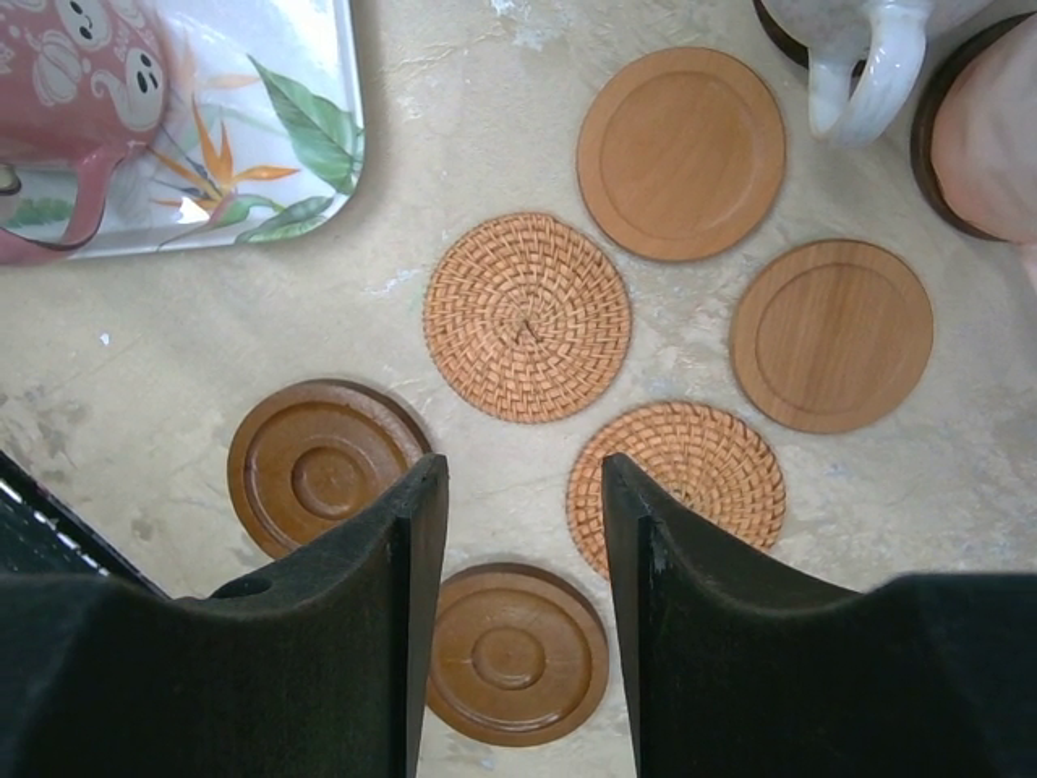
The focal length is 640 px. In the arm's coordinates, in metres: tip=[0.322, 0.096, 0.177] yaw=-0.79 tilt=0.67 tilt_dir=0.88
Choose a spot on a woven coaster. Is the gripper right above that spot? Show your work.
Woven coaster: pixel (527, 307)
Going straight down, the gripper lands at: (555, 356)
Gap right in the picture: about -0.014 m
Gap up in the picture: about 0.023 m
Picture right, in the arm's axes = (cos(yaw), sin(yaw)) = (cos(-0.79), sin(-0.79)) = (0.704, -0.710)
Picture up, in the arm's axes = (-sin(yaw), cos(yaw)) = (0.710, 0.704)
Move = gap right * picture right + gap up * picture up = -0.014 * (0.704, -0.710) + 0.023 * (0.710, 0.704) = (0.006, 0.026) m
Target = tip + move = (0.322, 0.096) + (0.006, 0.026) = (0.328, 0.122) m
Distance to move = sqrt(0.006^2 + 0.026^2) = 0.027 m
Lined up (within 0.02 m)? 0.027 >= 0.02, so no
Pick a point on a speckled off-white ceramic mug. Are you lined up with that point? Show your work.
Speckled off-white ceramic mug: pixel (840, 31)
Going straight down, the gripper lands at: (555, 356)
Gap right in the picture: about 0.099 m
Gap up in the picture: about 0.123 m
Picture right, in the arm's axes = (cos(yaw), sin(yaw)) = (cos(-0.79), sin(-0.79)) = (0.704, -0.710)
Picture up, in the arm's axes = (-sin(yaw), cos(yaw)) = (0.710, 0.704)
Move = gap right * picture right + gap up * picture up = 0.099 * (0.704, -0.710) + 0.123 * (0.710, 0.704) = (0.157, 0.016) m
Target = tip + move = (0.322, 0.096) + (0.157, 0.016) = (0.479, 0.112) m
Distance to move = sqrt(0.157^2 + 0.016^2) = 0.158 m
Lined up (within 0.02 m)? 0.158 >= 0.02, so no
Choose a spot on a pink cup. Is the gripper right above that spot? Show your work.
Pink cup: pixel (81, 60)
Going straight down, the gripper lands at: (555, 356)
Gap right in the picture: about -0.174 m
Gap up in the picture: about 0.119 m
Picture right, in the arm's axes = (cos(yaw), sin(yaw)) = (cos(-0.79), sin(-0.79)) = (0.704, -0.710)
Picture up, in the arm's axes = (-sin(yaw), cos(yaw)) = (0.710, 0.704)
Move = gap right * picture right + gap up * picture up = -0.174 * (0.704, -0.710) + 0.119 * (0.710, 0.704) = (-0.038, 0.207) m
Target = tip + move = (0.322, 0.096) + (-0.038, 0.207) = (0.284, 0.303) m
Distance to move = sqrt((-0.038)^2 + 0.207^2) = 0.210 m
Lined up (within 0.02 m)? 0.210 >= 0.02, so no
